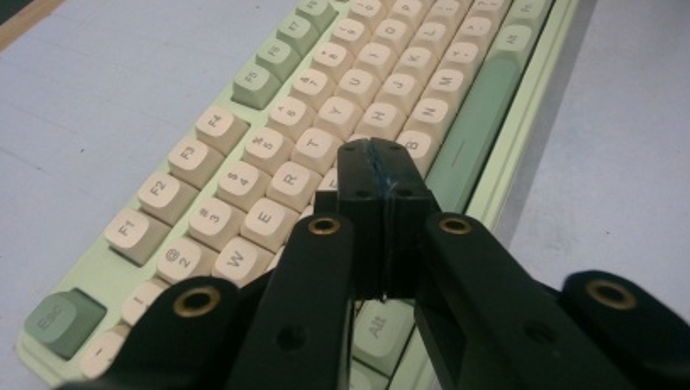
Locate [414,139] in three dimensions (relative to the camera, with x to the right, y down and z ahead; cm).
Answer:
(2.8, -2.2, 14.8)

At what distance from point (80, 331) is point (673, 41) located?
0.971 feet

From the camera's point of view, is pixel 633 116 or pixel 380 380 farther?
pixel 633 116

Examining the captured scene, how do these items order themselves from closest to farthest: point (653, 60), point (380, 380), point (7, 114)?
1. point (380, 380)
2. point (653, 60)
3. point (7, 114)

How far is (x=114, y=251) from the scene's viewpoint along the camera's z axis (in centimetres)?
14.9

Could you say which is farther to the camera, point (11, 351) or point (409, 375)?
point (11, 351)

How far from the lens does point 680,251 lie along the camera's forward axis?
0.136 metres

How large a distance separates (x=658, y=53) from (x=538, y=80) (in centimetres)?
7.8

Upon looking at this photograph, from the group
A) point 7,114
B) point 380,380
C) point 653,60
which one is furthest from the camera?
point 7,114

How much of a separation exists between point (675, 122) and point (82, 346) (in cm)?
25.9

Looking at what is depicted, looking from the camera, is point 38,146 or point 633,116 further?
point 38,146

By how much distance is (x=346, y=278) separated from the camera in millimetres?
60

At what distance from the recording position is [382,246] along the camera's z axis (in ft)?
0.271

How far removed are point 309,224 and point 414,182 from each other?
0.027 meters

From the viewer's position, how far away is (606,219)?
0.482 ft

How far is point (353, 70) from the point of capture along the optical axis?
0.173 metres

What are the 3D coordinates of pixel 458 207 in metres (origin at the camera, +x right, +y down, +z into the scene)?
(0.042, 0.005, 0.135)

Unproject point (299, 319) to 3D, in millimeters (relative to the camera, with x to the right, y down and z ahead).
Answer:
(-6, 17, 51)

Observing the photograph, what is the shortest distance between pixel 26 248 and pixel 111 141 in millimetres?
74

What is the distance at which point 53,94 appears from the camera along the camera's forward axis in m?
0.267

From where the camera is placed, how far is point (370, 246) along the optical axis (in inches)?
3.24

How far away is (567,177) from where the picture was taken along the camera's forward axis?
0.522 feet

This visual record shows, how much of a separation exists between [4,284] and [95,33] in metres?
0.212
